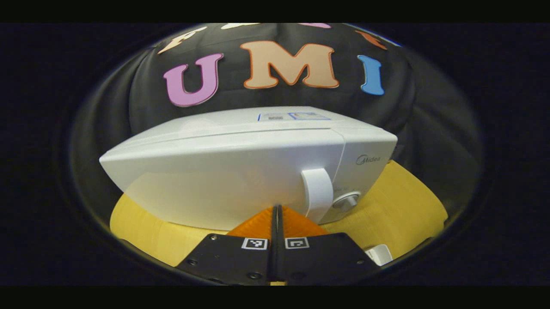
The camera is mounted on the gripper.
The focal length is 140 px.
Assess if pixel x=257, y=228 is at a larger distance from the camera than pixel x=236, y=237. Return a boolean.
true
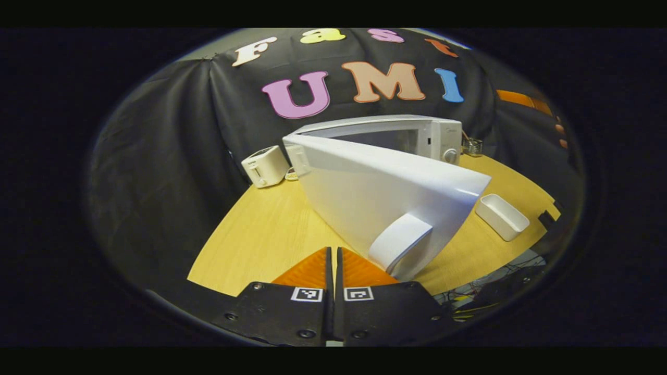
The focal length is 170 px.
Assess if pixel x=466, y=255 is at a larger distance from the camera than pixel x=289, y=175. Return a boolean.
false
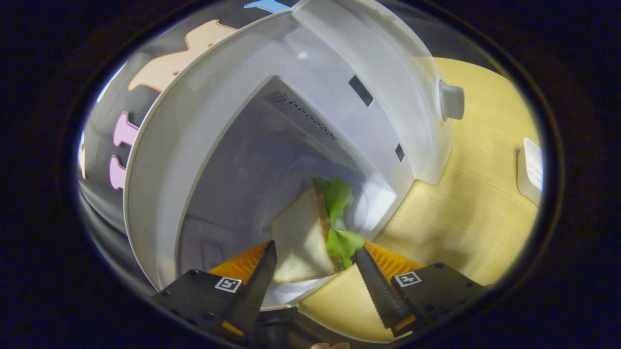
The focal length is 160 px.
Assess if pixel x=344, y=87 is at a larger distance from the camera than pixel x=411, y=139. Return a boolean.
false
